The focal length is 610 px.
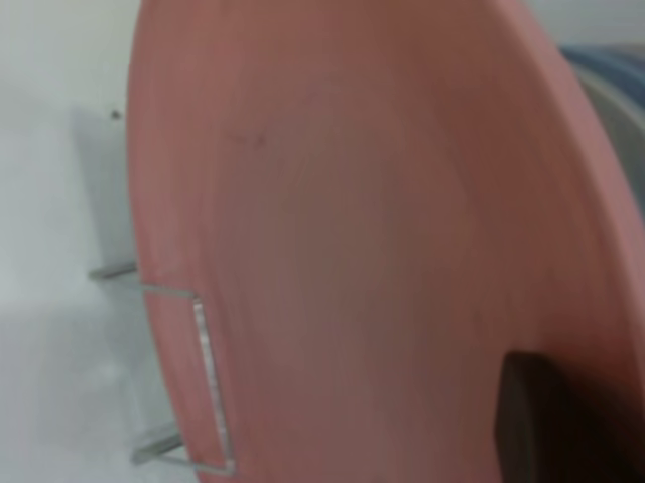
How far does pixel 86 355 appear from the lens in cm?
27.7

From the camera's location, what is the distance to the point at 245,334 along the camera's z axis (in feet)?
0.773

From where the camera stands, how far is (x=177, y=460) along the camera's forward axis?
287 millimetres

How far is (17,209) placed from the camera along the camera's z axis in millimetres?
269

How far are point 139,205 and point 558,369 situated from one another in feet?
0.586

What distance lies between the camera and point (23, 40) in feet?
0.916

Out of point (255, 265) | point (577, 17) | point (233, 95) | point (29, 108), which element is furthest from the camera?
point (577, 17)

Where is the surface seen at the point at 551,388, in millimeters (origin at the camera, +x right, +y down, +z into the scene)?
(40, 25, 107)

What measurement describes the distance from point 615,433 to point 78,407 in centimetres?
23.4

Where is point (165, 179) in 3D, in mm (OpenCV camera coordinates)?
(-58, -26, 235)

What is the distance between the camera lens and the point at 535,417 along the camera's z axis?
9.9cm

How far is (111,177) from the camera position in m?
0.293

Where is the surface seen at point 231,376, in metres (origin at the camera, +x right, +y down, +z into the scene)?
(-0.034, 0.052, 0.244)

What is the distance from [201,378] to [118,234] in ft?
0.277

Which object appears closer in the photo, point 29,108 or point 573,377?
point 573,377

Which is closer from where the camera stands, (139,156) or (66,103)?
(139,156)

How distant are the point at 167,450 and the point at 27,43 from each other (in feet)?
0.650

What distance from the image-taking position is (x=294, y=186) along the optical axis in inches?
7.63

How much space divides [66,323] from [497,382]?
0.670ft

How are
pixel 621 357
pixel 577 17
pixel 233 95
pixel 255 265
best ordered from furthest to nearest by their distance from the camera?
pixel 577 17
pixel 255 265
pixel 233 95
pixel 621 357

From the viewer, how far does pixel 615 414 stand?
0.332ft

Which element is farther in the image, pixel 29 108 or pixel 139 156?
pixel 29 108

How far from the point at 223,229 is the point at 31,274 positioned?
0.099m
